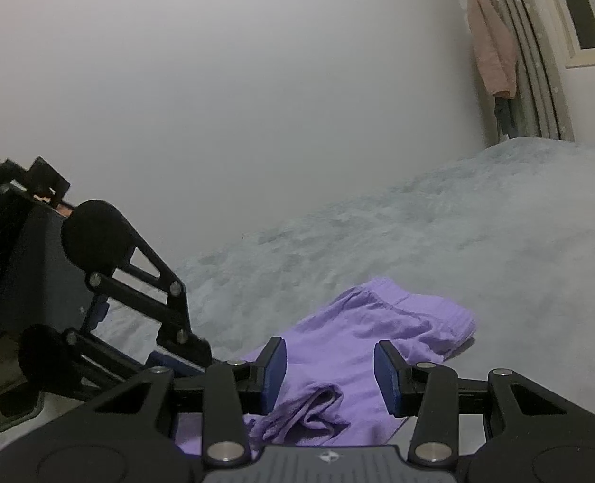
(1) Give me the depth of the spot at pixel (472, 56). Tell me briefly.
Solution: Its depth is about 81 inches.
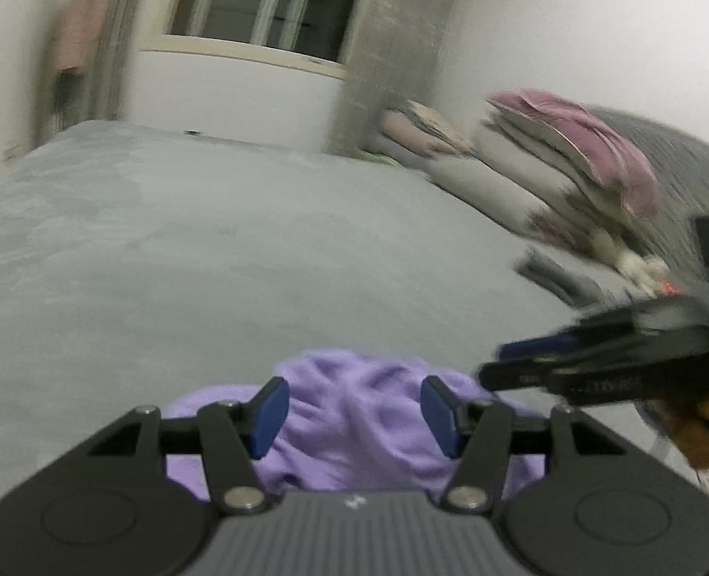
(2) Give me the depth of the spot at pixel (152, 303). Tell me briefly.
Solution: Its depth is about 13 inches.
